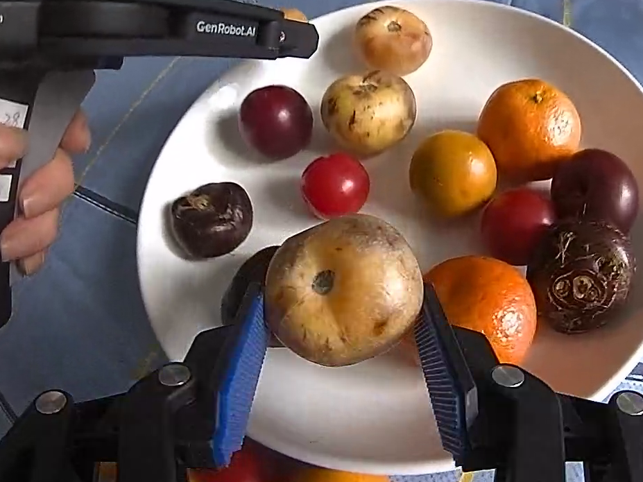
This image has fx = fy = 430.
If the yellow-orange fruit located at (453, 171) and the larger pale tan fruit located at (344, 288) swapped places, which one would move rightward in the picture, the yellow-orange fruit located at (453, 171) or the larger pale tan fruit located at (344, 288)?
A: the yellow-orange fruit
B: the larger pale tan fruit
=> B
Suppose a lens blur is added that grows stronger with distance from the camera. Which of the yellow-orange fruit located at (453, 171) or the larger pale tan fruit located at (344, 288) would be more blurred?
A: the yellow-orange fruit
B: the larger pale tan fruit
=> A
